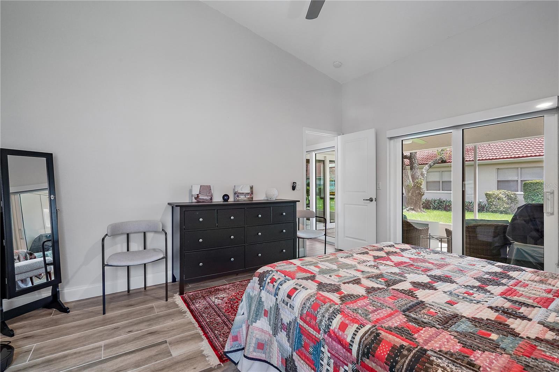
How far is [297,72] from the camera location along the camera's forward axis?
4355mm

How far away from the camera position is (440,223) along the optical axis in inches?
141

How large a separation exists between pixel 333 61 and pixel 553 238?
355 centimetres

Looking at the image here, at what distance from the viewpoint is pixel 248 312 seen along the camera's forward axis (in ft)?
5.27

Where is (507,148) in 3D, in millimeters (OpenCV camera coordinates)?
(2577, -428, 2959)

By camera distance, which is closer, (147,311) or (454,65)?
(147,311)

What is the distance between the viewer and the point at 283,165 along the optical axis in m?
4.23

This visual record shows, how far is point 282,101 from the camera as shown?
13.8ft

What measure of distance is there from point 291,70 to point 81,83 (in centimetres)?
286

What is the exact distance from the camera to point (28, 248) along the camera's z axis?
7.71 ft

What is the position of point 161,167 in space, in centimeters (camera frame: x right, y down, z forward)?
(-144, -22, 319)

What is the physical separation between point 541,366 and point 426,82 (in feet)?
12.0

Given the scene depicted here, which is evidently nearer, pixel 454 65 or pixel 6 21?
pixel 6 21

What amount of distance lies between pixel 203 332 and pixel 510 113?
3.72 m

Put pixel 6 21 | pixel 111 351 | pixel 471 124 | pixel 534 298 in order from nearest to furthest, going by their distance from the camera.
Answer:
1. pixel 534 298
2. pixel 111 351
3. pixel 6 21
4. pixel 471 124

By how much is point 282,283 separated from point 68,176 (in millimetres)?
2617

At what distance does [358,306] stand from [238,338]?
90 cm

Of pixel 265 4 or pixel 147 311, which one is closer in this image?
pixel 147 311

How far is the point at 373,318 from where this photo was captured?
105cm

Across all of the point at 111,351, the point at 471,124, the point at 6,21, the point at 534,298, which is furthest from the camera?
the point at 471,124

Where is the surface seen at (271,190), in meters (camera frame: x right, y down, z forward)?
(-0.12, 0.06, 3.84)

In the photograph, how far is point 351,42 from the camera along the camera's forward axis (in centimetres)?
371

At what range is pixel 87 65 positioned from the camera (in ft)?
9.14
